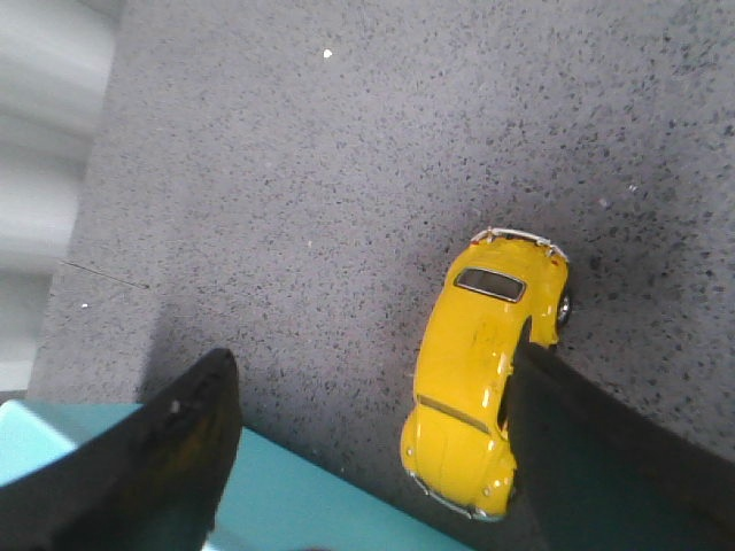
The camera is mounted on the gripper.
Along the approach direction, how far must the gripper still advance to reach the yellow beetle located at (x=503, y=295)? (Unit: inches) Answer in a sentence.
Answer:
Projected onto the approach axis, the distance from the fingertips to the yellow beetle located at (x=503, y=295) comes to 3.3 in.
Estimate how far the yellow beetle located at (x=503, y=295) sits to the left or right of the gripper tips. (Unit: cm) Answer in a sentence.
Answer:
To line the gripper up with the yellow beetle located at (x=503, y=295), it needs to move 4.9 cm to the right.
